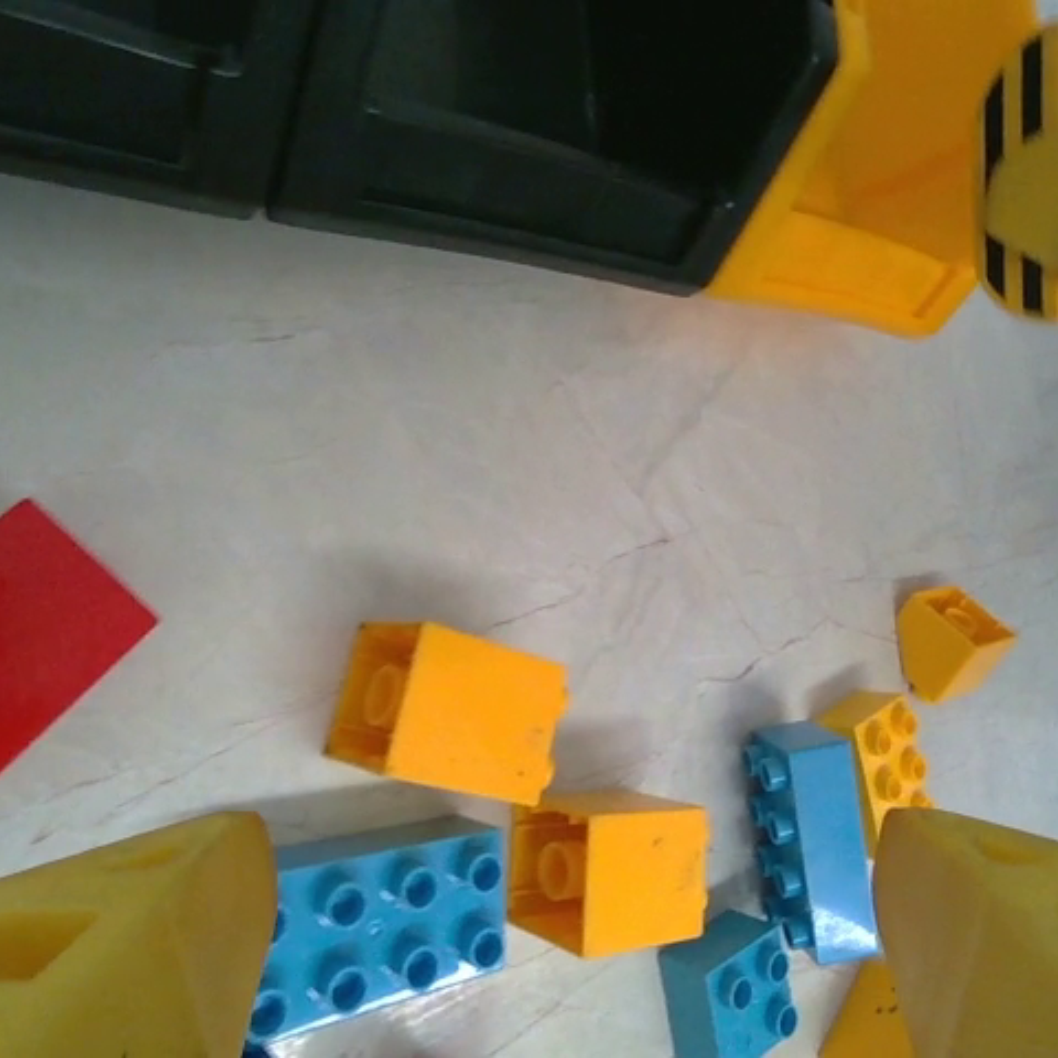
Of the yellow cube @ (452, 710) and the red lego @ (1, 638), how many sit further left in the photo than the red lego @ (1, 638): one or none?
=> none
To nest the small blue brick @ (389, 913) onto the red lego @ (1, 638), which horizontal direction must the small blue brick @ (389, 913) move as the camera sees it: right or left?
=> left
